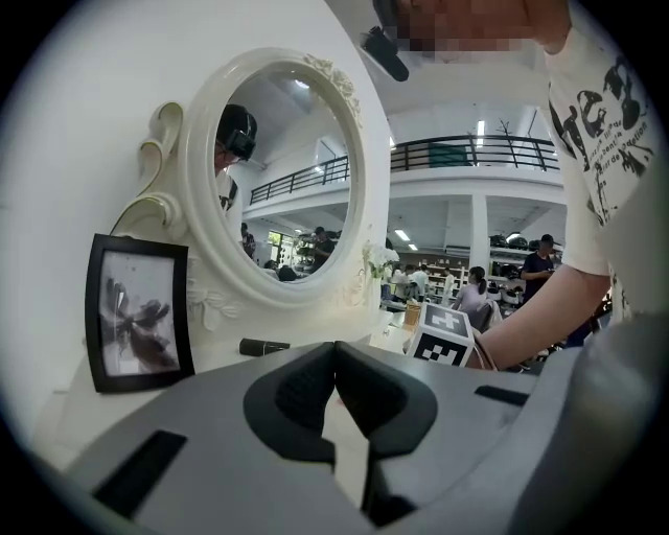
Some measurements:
Input: Of the point at x=202, y=329 and the point at x=470, y=200, which one is farther from the camera?
(A) the point at x=202, y=329
(B) the point at x=470, y=200
Output: (B)
Input: Is the point at x=421, y=231 more remote from the camera than the point at x=275, y=339?
(A) Yes
(B) No
Output: (A)
Input: What's the range from the camera to the point at x=352, y=200?
(A) 127 mm
(B) 263 mm
(C) 546 mm
Output: (C)
Input: Range to the point at x=209, y=205?
(A) 167 mm
(B) 358 mm
(C) 769 mm
Output: (A)
Input: Depth reading at the point at x=231, y=276?
(A) 99 mm
(B) 23 mm
(C) 48 mm
(D) 206 mm
Output: (D)
Input: How far is the point at x=470, y=200 located from the point at x=352, y=200?
(A) 2888 mm
(B) 5083 mm
Output: (A)
Input: Estimate the true distance between the point at x=202, y=329 and the point at x=275, y=339.
(A) 127 mm
(B) 239 mm
(C) 67 mm
(D) 36 mm
Output: (A)
